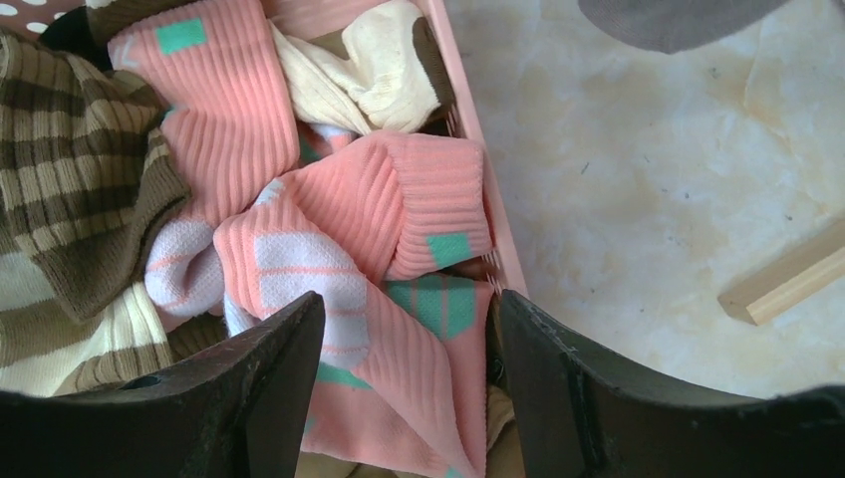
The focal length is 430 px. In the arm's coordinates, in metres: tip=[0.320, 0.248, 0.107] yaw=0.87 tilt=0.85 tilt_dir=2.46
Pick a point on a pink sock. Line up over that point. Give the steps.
Pink sock: at (286, 261)
Going straight down, the gripper lands at: (415, 288)
Gap right in the picture ≈ -0.046 m
Gap up in the picture ≈ 0.014 m
Picture right, in the arm's axes = (cos(yaw), sin(yaw)) = (cos(0.87), sin(0.87)) = (0.645, 0.764)
Picture up, in the arm's axes = (-sin(yaw), cos(yaw)) = (-0.764, 0.645)
Move = gap right × picture right + gap up × picture up = -0.046 × (0.645, 0.764) + 0.014 × (-0.764, 0.645) = (-0.040, -0.026) m
Target = tip + move = (0.320, 0.248) + (-0.040, -0.026) = (0.280, 0.222) m
Length of the move = √((-0.040)² + (-0.026)²) = 0.048 m
Lined up before moving (within 0.02 m)? 0.048 ≥ 0.02, so no
